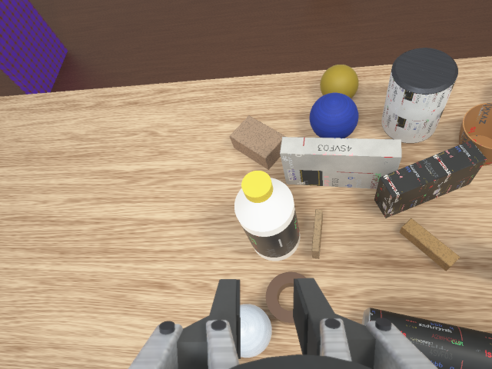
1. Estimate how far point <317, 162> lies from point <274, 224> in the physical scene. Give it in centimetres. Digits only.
12.1
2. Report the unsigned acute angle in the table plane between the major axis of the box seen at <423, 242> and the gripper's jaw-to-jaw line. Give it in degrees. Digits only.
52
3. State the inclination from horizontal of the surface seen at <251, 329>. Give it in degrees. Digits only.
23
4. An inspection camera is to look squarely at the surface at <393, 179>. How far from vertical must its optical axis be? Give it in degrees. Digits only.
0
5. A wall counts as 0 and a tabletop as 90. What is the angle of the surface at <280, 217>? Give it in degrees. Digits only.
33
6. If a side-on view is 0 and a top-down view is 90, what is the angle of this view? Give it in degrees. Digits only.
60
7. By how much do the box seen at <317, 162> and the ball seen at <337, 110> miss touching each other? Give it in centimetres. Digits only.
3.6
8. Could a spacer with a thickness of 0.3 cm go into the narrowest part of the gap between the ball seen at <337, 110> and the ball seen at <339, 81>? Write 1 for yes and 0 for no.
1
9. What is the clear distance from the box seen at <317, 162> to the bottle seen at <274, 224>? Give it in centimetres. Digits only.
4.7
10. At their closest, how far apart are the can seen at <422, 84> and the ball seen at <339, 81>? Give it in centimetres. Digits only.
4.7
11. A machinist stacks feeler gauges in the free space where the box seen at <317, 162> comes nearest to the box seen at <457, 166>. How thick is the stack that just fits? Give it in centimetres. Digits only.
0.4
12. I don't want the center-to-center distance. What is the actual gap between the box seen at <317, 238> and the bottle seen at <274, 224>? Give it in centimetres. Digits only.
1.8
